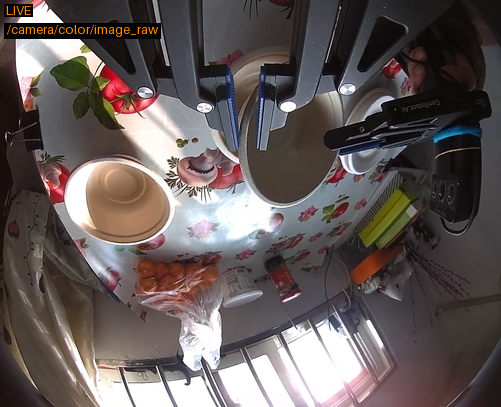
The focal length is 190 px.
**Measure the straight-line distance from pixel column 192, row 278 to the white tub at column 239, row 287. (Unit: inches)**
around 5.8 inches

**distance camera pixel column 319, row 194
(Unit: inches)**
around 16.1 inches

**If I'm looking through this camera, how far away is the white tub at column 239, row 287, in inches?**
around 18.4 inches

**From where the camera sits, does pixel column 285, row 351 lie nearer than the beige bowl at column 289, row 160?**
no

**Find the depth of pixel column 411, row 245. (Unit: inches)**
around 30.2 inches

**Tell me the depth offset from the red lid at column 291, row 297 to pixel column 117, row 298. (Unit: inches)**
around -6.4 inches

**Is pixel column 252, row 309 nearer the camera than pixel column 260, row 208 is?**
no

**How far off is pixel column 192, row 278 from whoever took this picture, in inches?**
around 14.8 inches

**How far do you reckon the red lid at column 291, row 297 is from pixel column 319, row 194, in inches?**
around 12.0 inches

